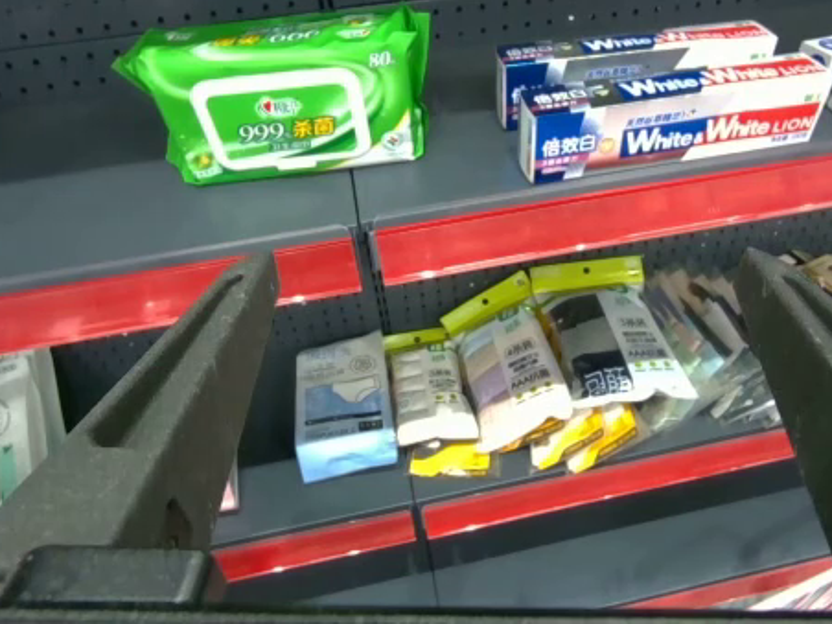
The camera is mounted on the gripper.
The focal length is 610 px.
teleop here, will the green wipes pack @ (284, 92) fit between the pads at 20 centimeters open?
yes
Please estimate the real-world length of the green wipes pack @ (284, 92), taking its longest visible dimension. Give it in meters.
0.184 meters
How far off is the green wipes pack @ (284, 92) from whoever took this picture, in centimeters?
41.7 centimeters
